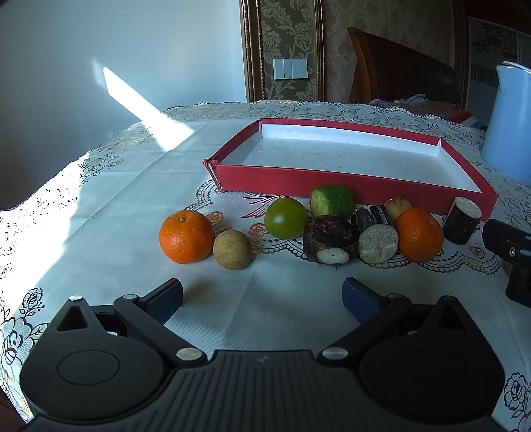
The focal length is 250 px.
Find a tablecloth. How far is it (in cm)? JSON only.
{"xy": [99, 206], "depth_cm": 25.8}
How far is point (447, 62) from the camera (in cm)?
161.8
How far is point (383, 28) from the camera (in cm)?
106.3
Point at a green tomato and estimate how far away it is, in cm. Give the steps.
Location: (286, 218)
Opposite edges: (276, 237), (295, 199)
Apparent size = sqrt((295 - 276)^2 + (237 - 199)^2) = 42 px
Actual size ≈ 3.3 cm
Distance from the camera = focal length * actual size / apparent size = 250 * 3.3 / 42 = 19.6 cm
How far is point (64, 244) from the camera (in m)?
0.200
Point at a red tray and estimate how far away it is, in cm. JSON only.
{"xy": [332, 179], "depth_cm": 21.6}
